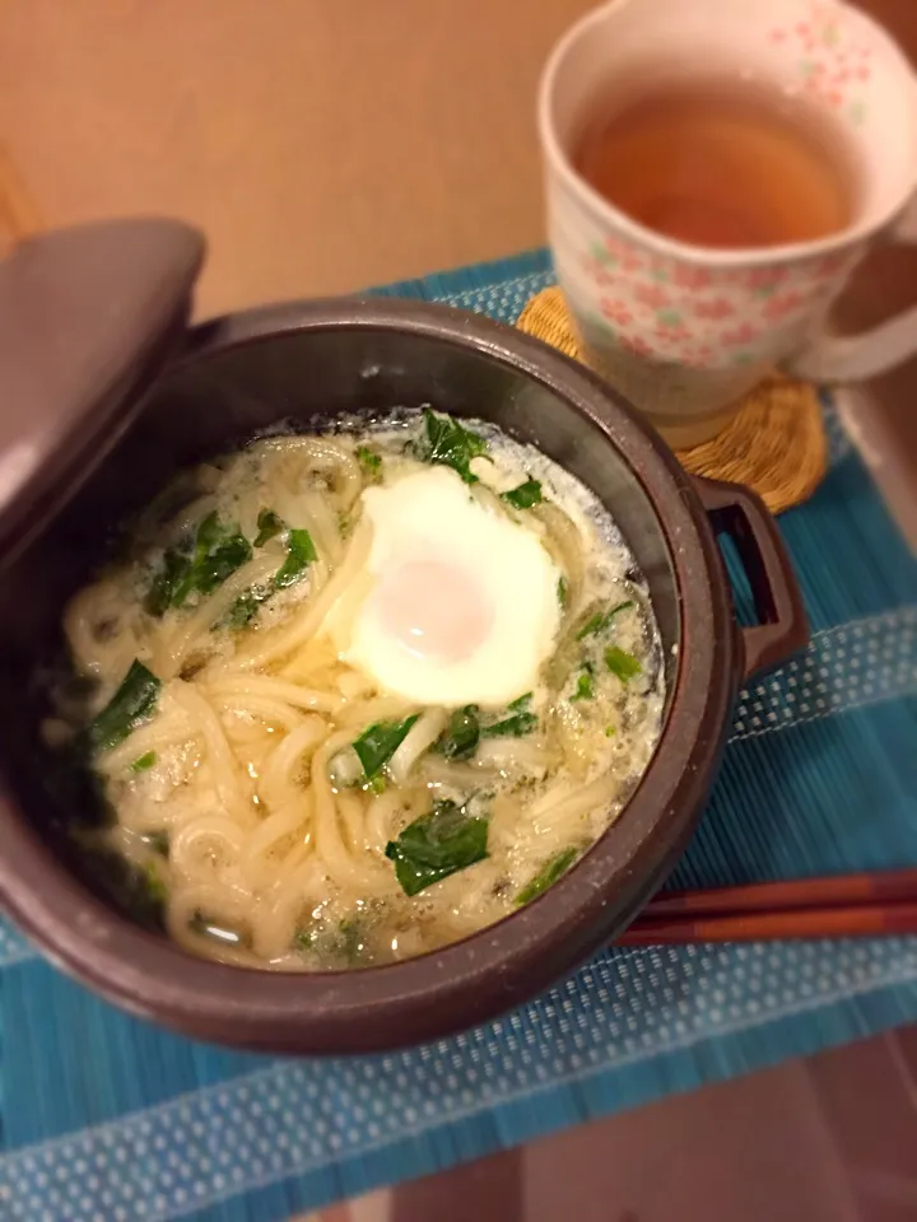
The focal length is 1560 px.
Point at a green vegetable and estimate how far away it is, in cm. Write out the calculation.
Location: (437, 847)
Opposite edges: (395, 873), (484, 819)
Apparent span = √((484 − 395)² + (873 − 819)²) = 104 px
Real span ≈ 2.5 cm
Depth = focal length × real span ÷ apparent span = 1560 × 2.5 ÷ 104 = 37.5 cm
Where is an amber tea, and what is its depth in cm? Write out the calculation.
Location: (718, 163)
Opposite edges: (581, 138), (853, 189)
Apparent span = √((853 − 581)² + (189 − 138)²) = 277 px
Real span ≈ 6.9 cm
Depth = focal length × real span ÷ apparent span = 1560 × 6.9 ÷ 277 = 38.9 cm
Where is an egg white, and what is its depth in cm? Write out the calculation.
Location: (484, 568)
Opposite edges: (418, 471), (494, 708)
Apparent span = √((494 − 418)² + (708 − 471)²) = 249 px
Real span ≈ 6.3 cm
Depth = focal length × real span ÷ apparent span = 1560 × 6.3 ÷ 249 = 39.5 cm
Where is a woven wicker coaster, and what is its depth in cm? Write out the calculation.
Location: (748, 438)
Opposite edges: (524, 311), (822, 474)
Apparent span = √((822 − 524)² + (474 − 311)²) = 340 px
Real span ≈ 9.6 cm
Depth = focal length × real span ÷ apparent span = 1560 × 9.6 ÷ 340 = 44.0 cm
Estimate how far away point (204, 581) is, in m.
0.400
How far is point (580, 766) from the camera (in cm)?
37.7
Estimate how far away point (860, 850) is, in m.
0.405
